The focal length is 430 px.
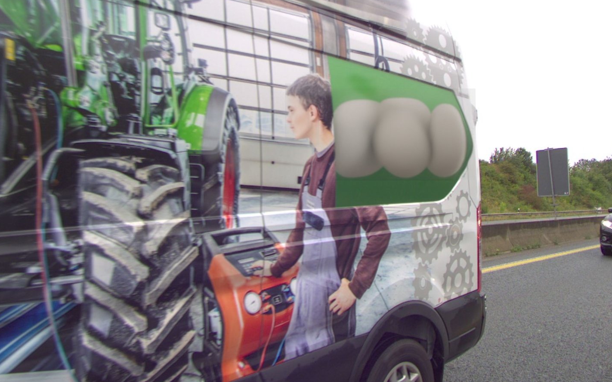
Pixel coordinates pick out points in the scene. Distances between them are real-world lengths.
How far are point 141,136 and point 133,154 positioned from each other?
0.10 m

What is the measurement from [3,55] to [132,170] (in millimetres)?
467

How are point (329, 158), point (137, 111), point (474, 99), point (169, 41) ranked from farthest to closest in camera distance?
1. point (474, 99)
2. point (329, 158)
3. point (169, 41)
4. point (137, 111)

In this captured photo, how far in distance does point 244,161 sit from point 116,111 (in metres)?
0.45

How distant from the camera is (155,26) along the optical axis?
1543mm

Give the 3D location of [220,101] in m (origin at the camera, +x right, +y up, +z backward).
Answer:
(-0.30, 0.30, -1.48)

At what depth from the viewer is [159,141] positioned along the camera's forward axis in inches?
53.8

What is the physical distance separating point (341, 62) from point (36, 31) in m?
1.18

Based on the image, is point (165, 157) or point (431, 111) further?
point (431, 111)

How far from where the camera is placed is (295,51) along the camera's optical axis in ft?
5.54

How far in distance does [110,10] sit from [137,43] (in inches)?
5.4

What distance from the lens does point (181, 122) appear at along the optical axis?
1.54 m

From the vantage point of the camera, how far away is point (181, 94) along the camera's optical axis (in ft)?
4.56

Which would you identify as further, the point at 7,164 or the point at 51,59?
the point at 51,59

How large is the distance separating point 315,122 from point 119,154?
933 millimetres

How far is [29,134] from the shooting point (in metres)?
1.16

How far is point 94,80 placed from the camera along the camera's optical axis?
1.31 metres

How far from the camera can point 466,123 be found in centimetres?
293

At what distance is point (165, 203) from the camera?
153 centimetres

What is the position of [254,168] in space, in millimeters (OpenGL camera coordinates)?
(-190, 81, -1574)

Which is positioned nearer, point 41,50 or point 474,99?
point 41,50

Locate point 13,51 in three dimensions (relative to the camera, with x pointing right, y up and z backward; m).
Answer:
(-0.79, 0.36, -1.15)

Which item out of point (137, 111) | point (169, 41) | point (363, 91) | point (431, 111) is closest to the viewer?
point (137, 111)
